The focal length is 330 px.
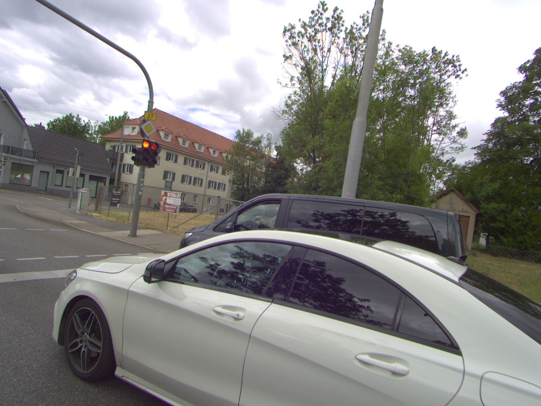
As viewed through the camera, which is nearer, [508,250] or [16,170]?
[508,250]

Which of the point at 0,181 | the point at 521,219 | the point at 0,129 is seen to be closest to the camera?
the point at 521,219

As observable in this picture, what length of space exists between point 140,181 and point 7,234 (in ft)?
136

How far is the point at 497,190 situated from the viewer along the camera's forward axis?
2019cm

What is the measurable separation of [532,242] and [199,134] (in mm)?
53461

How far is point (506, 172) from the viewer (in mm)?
20658

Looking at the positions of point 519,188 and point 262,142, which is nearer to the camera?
point 519,188

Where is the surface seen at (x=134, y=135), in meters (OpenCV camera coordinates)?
(-20.53, -9.83, 50.55)

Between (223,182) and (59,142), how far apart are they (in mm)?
29433

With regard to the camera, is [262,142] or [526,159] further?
[262,142]

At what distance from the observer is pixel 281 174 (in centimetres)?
4550

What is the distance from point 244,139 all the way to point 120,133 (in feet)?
72.5

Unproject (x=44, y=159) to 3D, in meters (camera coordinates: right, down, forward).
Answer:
(-25.15, -4.60, 37.14)

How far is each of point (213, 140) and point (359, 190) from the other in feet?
191

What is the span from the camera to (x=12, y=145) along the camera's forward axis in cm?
3788

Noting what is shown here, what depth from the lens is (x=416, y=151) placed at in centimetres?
1222

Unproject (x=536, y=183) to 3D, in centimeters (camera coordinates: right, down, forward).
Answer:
(1576, -108, 1990)

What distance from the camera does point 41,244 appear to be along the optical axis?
820 centimetres

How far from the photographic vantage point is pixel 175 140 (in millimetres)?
54503

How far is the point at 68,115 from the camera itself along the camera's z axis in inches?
1962

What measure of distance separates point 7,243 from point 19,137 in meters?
39.0

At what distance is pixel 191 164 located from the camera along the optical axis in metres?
56.7

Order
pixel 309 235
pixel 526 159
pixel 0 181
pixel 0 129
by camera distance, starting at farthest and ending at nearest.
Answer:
pixel 0 129 → pixel 0 181 → pixel 526 159 → pixel 309 235
